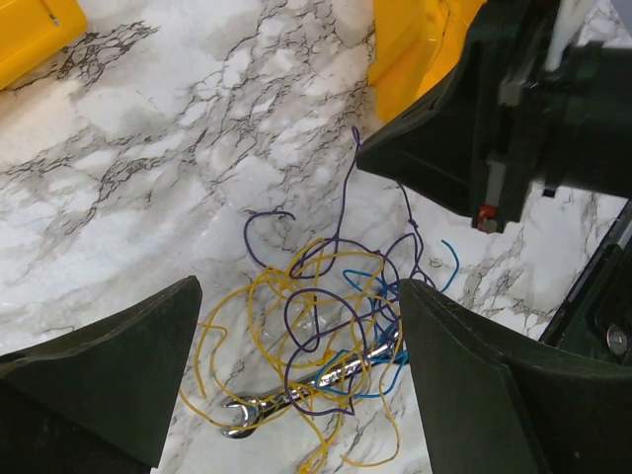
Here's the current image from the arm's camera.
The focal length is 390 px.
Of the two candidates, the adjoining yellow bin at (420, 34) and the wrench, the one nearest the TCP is the wrench.
